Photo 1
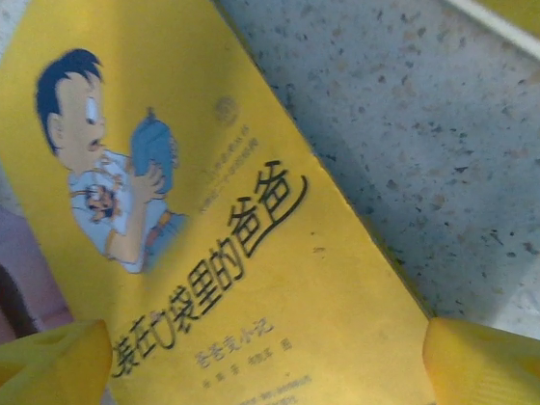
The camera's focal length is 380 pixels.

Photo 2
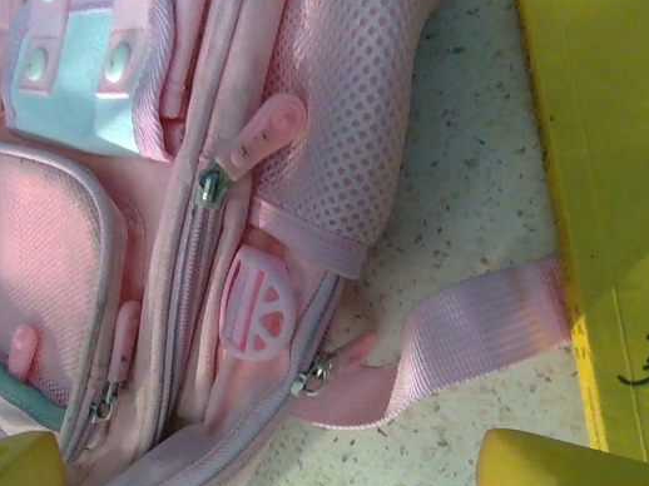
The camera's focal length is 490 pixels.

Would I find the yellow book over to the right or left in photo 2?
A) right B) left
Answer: A
